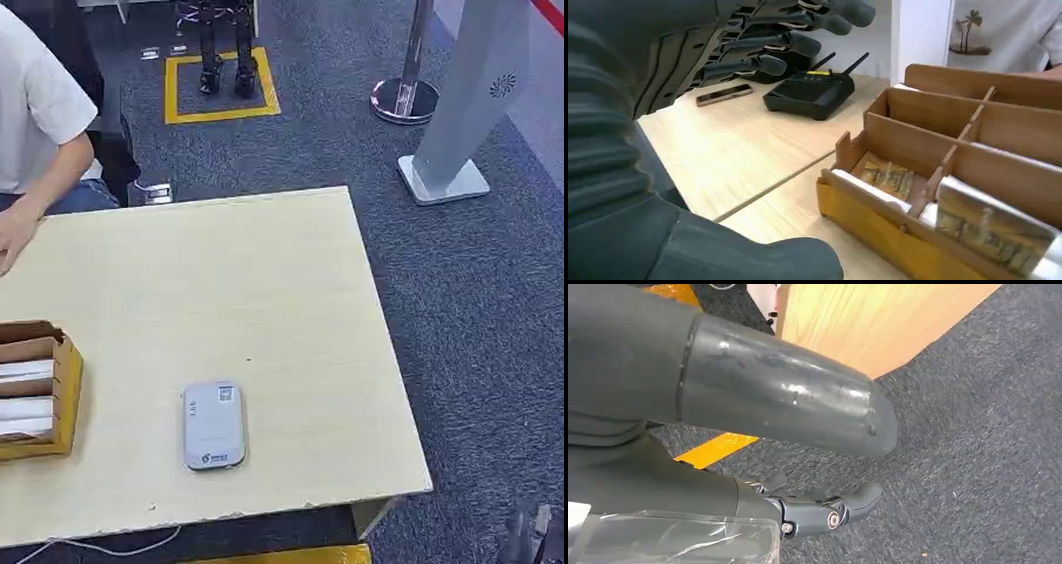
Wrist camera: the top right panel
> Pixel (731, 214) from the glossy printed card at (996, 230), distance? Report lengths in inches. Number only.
10.4
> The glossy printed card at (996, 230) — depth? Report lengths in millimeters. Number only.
137
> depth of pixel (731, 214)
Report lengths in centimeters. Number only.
30.6
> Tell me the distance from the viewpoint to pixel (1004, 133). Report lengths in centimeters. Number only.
22.2
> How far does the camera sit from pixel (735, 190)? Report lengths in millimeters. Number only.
341
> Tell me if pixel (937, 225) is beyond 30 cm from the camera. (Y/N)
N
